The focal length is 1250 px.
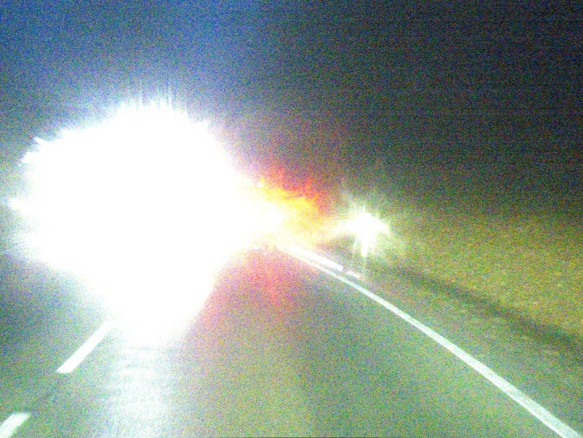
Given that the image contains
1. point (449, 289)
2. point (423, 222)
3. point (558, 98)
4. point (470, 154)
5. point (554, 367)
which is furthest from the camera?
point (470, 154)

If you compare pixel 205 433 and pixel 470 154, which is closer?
pixel 205 433

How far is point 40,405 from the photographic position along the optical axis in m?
8.92

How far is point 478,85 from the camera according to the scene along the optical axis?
35.8m

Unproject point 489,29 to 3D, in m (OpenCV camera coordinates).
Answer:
(4.64, -4.41, 29.26)

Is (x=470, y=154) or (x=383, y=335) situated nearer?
(x=383, y=335)

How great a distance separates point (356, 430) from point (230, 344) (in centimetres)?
464

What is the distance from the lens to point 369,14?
51679 mm

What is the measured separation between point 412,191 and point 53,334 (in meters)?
27.1

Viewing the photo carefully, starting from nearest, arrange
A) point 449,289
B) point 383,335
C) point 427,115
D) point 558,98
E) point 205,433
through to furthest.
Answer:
point 205,433
point 383,335
point 449,289
point 558,98
point 427,115

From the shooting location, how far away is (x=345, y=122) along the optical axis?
59493 mm

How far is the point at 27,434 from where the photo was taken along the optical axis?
7.87 m

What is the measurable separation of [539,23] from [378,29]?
19.6 metres

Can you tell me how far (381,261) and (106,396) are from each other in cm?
1733

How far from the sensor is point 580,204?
22.4 m

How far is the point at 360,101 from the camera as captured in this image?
5543 centimetres

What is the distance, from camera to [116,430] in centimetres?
802

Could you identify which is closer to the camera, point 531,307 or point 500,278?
point 531,307

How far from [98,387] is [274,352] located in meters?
2.43

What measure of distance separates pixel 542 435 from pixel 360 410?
1504 millimetres

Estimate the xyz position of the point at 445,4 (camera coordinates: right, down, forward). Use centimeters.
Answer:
(431, -593, 3481)

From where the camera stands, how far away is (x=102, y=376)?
10502mm

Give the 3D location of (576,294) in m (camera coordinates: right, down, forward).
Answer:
(3.58, 0.94, 15.66)
